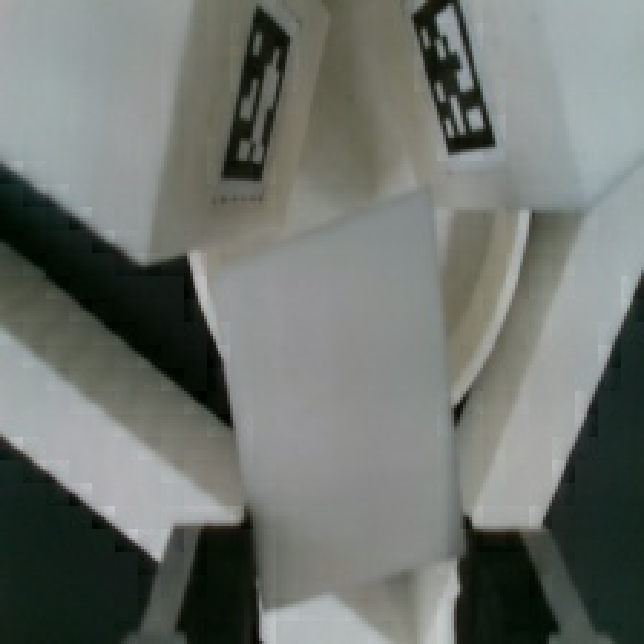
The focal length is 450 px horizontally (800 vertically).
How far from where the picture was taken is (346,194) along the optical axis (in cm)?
15.4

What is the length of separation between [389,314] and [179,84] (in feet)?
0.133

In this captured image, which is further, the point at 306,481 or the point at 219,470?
the point at 219,470

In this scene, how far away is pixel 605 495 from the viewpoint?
17.7cm

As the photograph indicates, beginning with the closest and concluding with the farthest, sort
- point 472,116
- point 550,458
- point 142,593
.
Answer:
point 472,116 → point 550,458 → point 142,593

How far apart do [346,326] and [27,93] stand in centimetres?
5.5

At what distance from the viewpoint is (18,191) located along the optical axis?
0.547 feet

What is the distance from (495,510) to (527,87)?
0.092 metres

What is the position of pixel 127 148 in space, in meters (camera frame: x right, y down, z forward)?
(-0.031, -0.015, 0.072)

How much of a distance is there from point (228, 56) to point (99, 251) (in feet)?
0.362

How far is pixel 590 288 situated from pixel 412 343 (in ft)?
0.270

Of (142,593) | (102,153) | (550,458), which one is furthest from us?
(142,593)

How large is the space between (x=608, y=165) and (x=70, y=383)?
0.490 ft

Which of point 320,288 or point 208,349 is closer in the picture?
point 320,288

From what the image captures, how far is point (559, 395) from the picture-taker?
139mm

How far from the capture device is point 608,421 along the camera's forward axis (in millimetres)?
172

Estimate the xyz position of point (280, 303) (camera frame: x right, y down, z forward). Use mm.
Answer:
(-8, -1, 81)

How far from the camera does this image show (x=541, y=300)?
0.445 feet

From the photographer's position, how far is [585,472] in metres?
0.176

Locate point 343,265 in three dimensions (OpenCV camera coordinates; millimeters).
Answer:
(3, -5, 80)

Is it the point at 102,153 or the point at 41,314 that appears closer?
the point at 102,153

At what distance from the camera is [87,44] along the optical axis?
6.9 cm

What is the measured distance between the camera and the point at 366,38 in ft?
0.480
